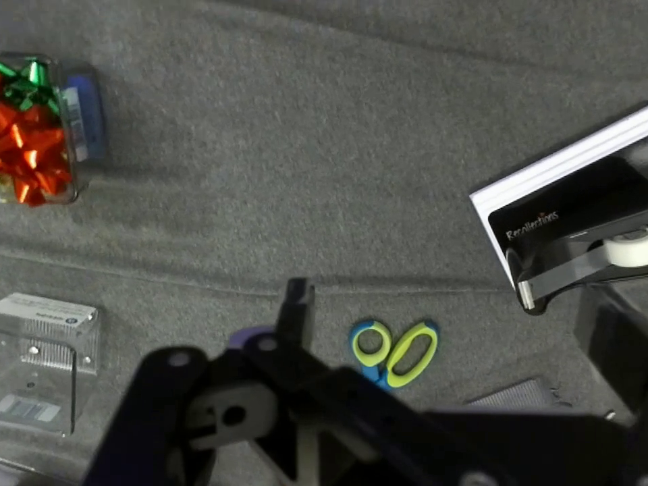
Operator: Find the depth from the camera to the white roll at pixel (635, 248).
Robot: 36.4 centimeters
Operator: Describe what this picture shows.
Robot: A grey cloth surface is seen from above with shiny red and green gift bows in a clear container, scissors with yellow-green and blue handles, a clear plastic holder, and a black tape dispenser on a black and white item, with dark gripper parts in the foreground.
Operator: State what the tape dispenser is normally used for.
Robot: It is used to hold a roll of tape and cut off pieces of it.
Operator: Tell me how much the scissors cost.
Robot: I can't tell the price of the scissors from the photo.
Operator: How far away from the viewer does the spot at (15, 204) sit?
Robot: 47.0 centimeters
